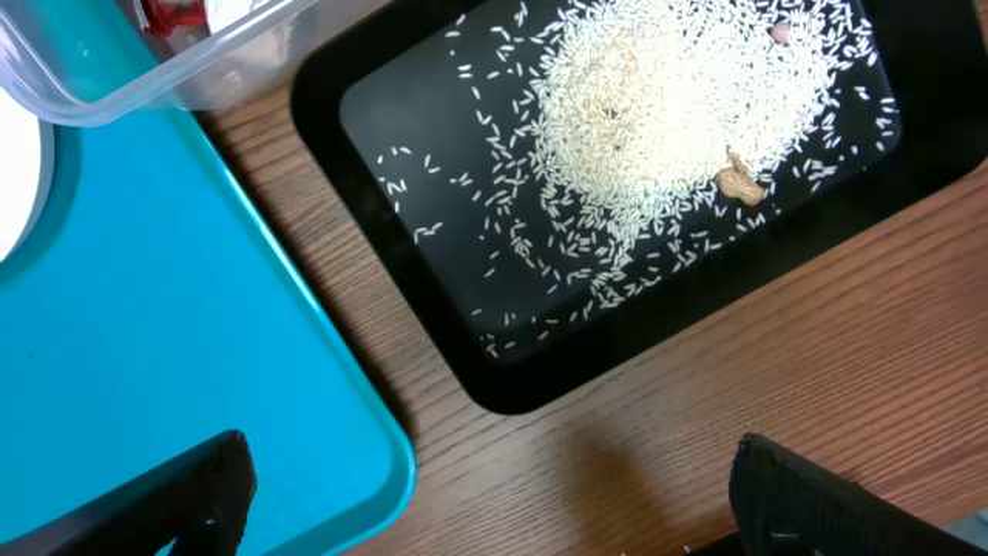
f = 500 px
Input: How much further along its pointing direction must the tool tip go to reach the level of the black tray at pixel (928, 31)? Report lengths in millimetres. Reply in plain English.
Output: For the fingertips to be even with the black tray at pixel (928, 31), the arm must advance 182 mm.
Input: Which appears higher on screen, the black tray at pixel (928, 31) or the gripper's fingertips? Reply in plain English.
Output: In the 2D image, the black tray at pixel (928, 31) appears higher than the gripper's fingertips.
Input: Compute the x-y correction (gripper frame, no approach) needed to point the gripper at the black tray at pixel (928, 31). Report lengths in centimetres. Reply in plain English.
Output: The sideways and vertical offset from the gripper's axis to the black tray at pixel (928, 31) is 19.9 cm right and 7.8 cm up.
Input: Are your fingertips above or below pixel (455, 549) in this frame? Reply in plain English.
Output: In the frame, the fingertips are above pixel (455, 549).
